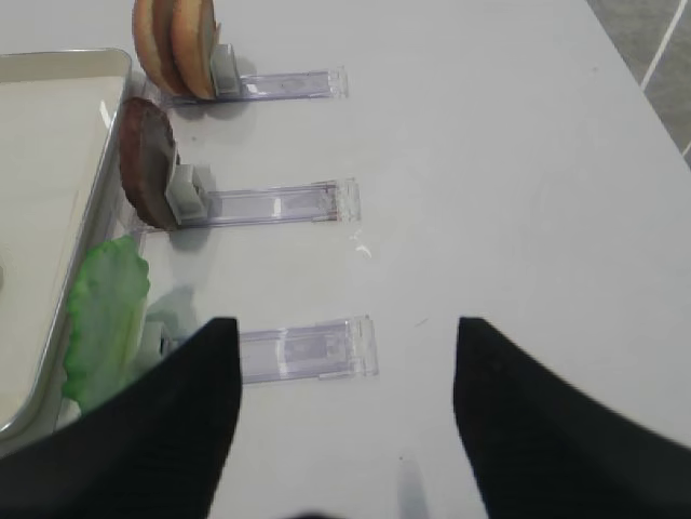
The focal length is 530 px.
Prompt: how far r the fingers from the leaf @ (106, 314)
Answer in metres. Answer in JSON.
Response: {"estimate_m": 0.193}

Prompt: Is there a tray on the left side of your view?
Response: Yes, part of a pale tray with a metallic-looking rim is visible on the left.

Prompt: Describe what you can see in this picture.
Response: Toy burger pieces that look like buns, a brown patty and a green lettuce leaf stand at the ends of clear plastic strips on a white surface, next to a pale tray, with two dark gripper fingers in the foreground.

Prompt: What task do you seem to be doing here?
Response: Probably assembling a toy burger

